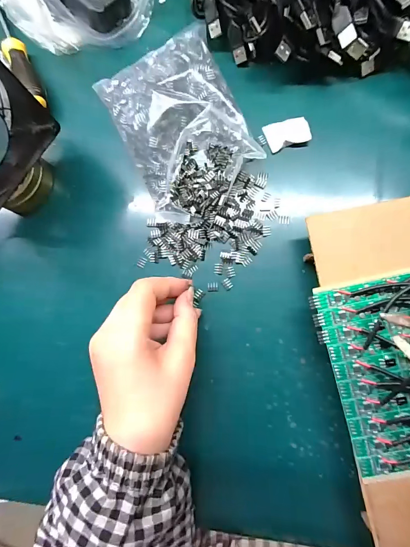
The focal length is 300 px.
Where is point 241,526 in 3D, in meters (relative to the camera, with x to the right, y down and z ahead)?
(0.035, 0.241, 0.285)

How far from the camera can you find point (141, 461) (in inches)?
7.45

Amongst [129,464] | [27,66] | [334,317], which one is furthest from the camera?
[27,66]

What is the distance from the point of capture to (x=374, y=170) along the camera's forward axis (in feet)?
0.914

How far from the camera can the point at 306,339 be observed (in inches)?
10.39

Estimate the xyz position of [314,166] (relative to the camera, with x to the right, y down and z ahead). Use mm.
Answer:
(104, -101, 283)

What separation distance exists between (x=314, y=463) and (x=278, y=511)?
2.57 inches

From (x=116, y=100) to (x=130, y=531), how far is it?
348 mm

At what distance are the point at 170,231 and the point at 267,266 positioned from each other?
0.097m

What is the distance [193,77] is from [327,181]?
0.159 m

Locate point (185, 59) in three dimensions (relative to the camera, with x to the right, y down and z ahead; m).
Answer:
(-0.018, -0.198, 0.277)

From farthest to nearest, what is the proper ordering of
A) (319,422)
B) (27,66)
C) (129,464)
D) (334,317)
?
1. (27,66)
2. (319,422)
3. (334,317)
4. (129,464)

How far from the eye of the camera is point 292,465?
25.1 centimetres

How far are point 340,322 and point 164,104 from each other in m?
0.240

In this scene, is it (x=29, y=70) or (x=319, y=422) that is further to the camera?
(x=29, y=70)

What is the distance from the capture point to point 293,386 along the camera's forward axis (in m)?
0.260

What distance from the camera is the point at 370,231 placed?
238 mm

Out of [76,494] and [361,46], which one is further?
[361,46]

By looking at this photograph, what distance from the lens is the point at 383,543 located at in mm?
207

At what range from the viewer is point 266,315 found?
0.888 feet

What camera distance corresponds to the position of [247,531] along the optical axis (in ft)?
0.930

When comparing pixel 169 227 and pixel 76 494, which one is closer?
pixel 76 494

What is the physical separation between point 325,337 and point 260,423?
9.8 centimetres
